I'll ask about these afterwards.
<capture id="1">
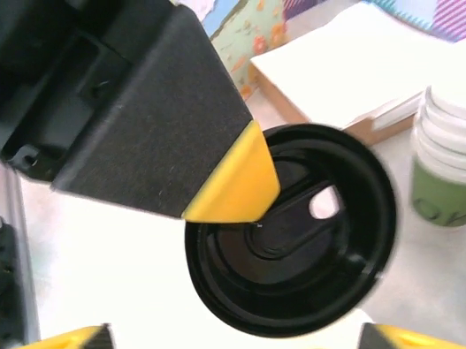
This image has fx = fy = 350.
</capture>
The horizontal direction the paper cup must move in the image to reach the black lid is left.
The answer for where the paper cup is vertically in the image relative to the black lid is up.
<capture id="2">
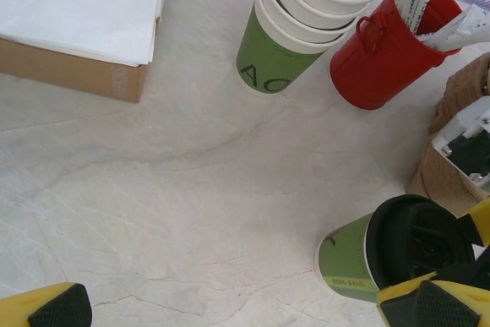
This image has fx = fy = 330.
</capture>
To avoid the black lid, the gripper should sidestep left.
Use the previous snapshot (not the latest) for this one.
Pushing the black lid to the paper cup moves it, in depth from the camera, farther
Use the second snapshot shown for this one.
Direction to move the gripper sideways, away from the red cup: left.
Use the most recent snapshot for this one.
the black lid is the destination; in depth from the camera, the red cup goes closer
